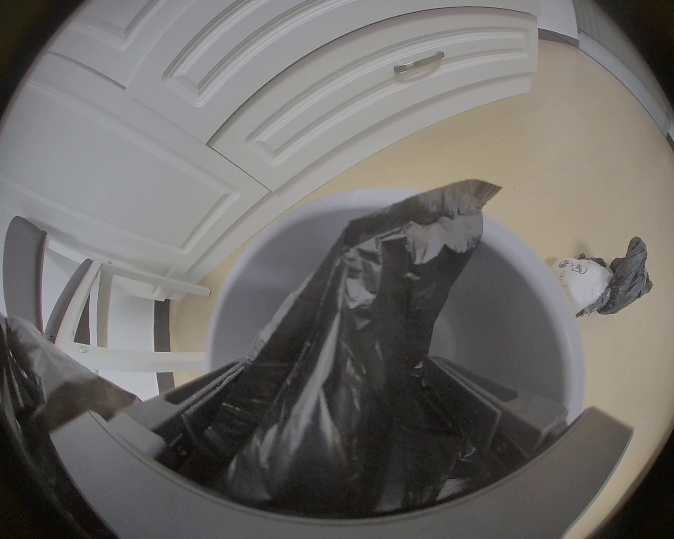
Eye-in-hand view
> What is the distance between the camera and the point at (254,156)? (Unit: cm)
Somewhere near 30.5 centimetres.
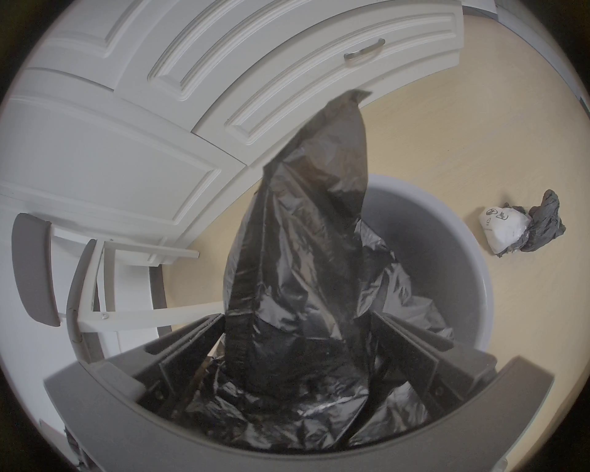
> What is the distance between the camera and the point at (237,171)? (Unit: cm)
Somewhere near 42.2 centimetres.
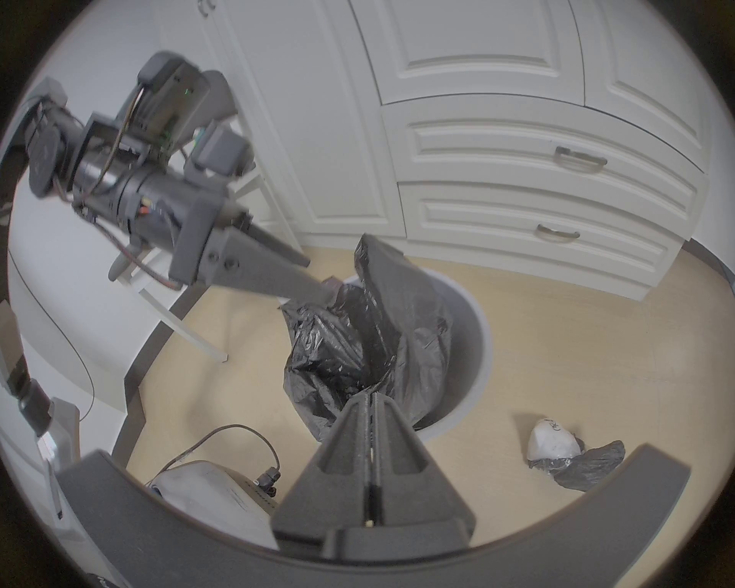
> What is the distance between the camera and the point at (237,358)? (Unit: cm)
Somewhere near 55.6 centimetres.
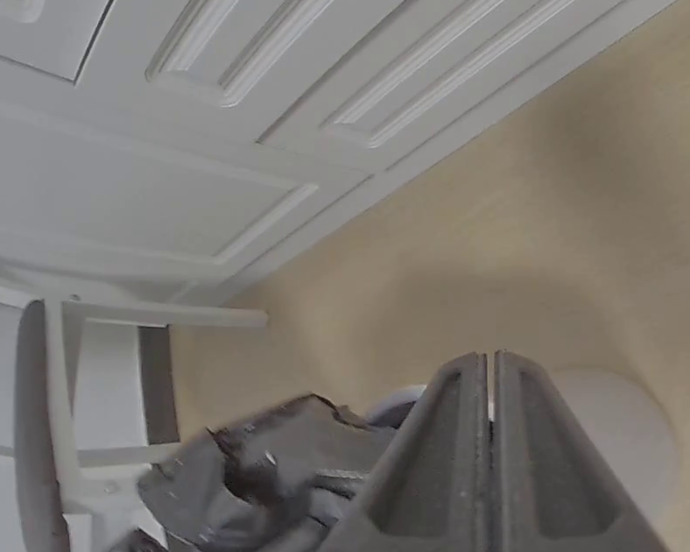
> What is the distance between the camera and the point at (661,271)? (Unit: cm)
Somewhere near 38.1 centimetres.
